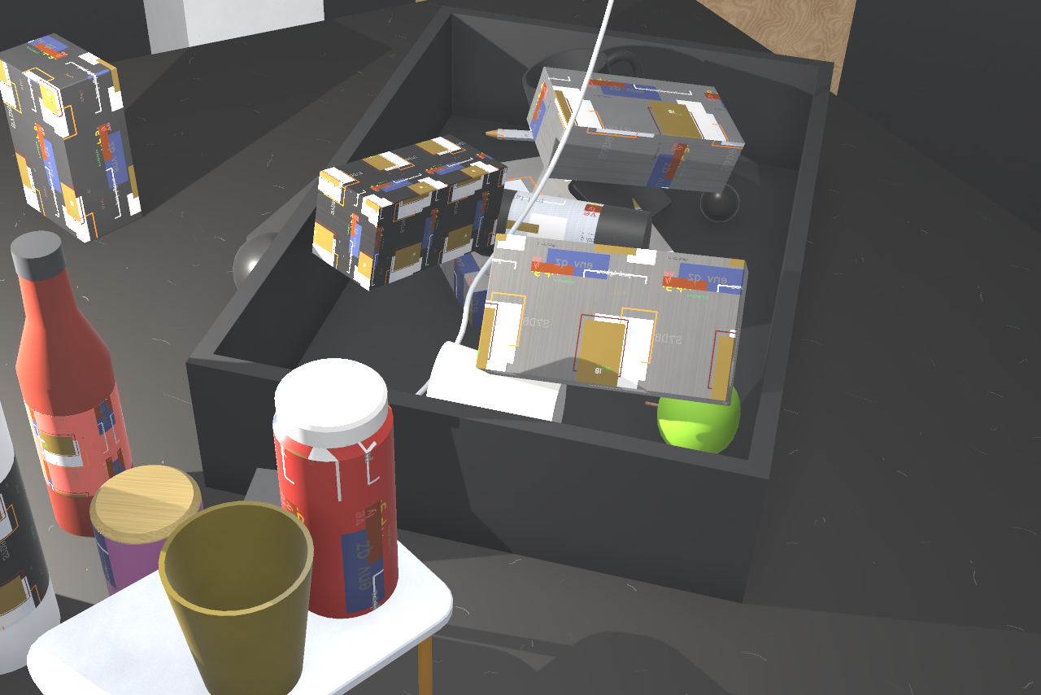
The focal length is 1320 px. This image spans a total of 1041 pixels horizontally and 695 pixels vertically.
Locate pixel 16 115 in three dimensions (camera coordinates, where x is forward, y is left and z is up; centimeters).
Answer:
(119.1, 45.3, 20.9)

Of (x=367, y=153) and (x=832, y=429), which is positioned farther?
(x=367, y=153)

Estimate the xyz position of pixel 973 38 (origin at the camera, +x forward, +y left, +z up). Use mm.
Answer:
(3069, -1049, 715)

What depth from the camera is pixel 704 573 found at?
2.972 ft

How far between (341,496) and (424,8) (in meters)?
1.062

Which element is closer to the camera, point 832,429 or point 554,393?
point 554,393

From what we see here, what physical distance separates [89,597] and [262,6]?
5.709 feet

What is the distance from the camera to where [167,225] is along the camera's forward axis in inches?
49.10

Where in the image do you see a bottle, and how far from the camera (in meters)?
(66, 385), 0.855 meters

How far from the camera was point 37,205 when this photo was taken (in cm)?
125.1

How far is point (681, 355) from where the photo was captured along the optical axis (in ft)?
2.981

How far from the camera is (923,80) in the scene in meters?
2.899

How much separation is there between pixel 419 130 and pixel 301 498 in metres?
0.682

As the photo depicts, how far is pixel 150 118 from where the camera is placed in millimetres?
1401

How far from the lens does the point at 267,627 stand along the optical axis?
2.175 ft

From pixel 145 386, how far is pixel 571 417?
13.54 inches

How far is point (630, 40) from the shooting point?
1319mm

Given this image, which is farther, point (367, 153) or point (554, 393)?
point (367, 153)
